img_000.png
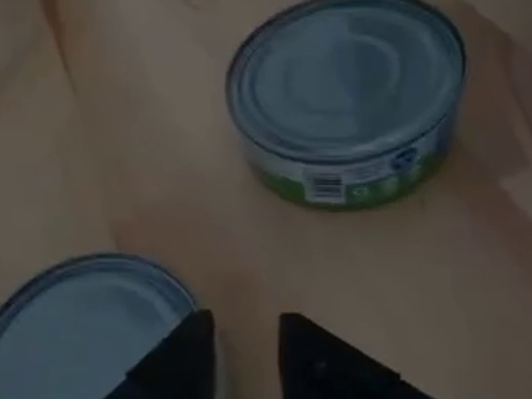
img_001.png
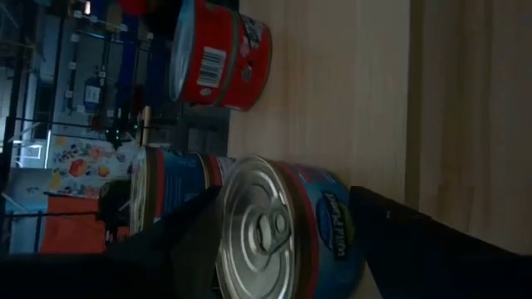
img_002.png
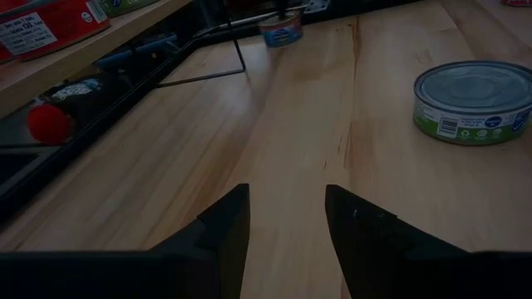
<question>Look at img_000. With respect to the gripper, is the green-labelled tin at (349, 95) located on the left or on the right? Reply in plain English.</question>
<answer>For alignment with the green-labelled tin at (349, 95), the direction of travel is right.</answer>
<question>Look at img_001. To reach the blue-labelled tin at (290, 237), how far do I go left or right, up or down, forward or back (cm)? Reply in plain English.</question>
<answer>The gripper-frame move from the fingertips to the blue-labelled tin at (290, 237) is 0.1 cm left, 1.3 cm down and 0.8 cm back.</answer>
